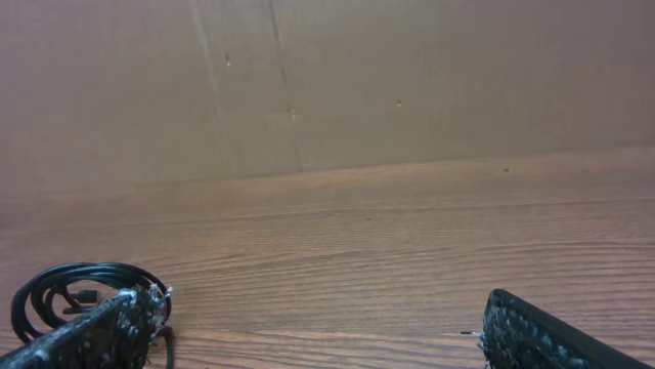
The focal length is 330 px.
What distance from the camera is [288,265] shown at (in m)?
0.403

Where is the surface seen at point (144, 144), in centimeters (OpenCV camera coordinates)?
(-36.9, -7.9, 67.7)

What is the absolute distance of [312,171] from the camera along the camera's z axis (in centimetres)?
64.4

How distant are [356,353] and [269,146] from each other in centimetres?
43.4

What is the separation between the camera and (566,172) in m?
0.489

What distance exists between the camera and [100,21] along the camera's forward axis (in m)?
0.585

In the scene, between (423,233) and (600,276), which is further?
(423,233)

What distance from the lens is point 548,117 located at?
53.6 cm

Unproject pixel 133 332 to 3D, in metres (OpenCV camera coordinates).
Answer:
(-0.048, 0.038, 0.083)

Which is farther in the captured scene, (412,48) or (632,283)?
(412,48)

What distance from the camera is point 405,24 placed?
51.3 cm

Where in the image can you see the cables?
(72,287)

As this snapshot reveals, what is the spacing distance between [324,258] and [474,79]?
37.5 cm

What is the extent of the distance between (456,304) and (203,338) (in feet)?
0.810

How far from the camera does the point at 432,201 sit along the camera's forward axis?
480 millimetres

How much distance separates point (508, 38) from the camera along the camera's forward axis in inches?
19.66

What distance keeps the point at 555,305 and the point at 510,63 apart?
378 millimetres

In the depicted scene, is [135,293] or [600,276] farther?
[600,276]
